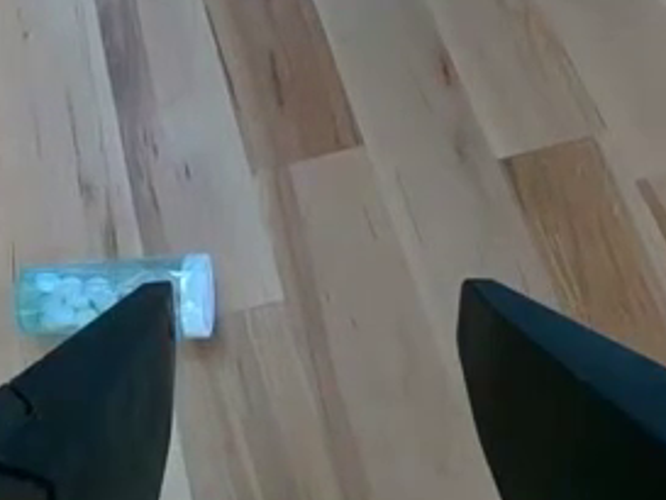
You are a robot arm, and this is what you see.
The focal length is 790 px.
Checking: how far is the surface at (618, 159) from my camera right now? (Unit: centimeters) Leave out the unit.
29.4
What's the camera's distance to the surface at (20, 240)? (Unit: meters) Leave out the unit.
0.275
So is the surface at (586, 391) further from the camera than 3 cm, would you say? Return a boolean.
true
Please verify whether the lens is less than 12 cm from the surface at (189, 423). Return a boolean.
false
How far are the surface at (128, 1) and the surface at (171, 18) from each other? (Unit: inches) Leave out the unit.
0.8
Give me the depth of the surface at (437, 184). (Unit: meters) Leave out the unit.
0.288
